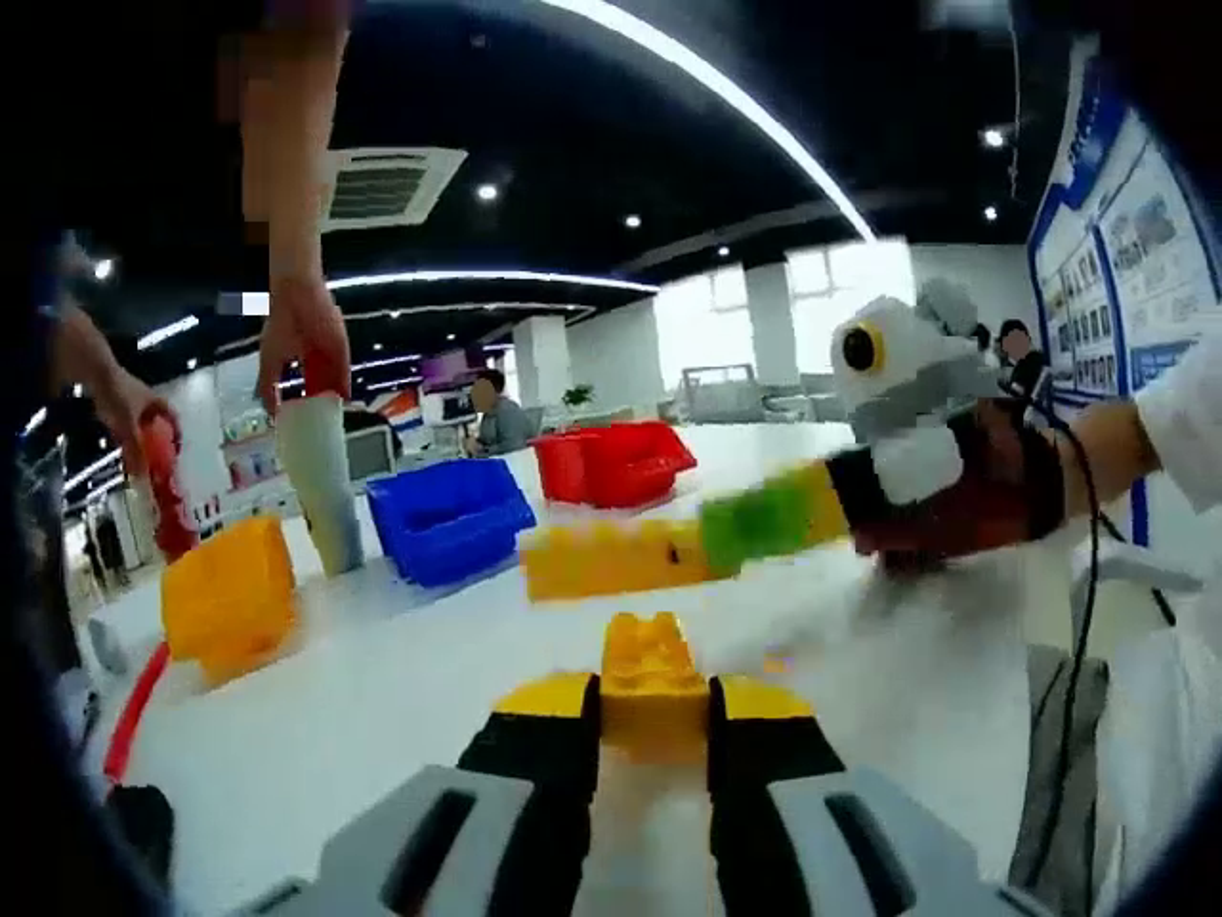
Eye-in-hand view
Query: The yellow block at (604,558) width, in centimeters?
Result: The yellow block at (604,558): about 2.0 centimeters.
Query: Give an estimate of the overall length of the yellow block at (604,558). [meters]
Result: 0.051 meters or so.
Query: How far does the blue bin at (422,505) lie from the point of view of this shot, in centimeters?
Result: 38.6 centimeters or so.
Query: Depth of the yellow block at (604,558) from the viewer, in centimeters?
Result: Close to 11.2 centimeters.
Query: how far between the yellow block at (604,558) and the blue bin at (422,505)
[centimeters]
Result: Best guess: 35.1 centimeters.
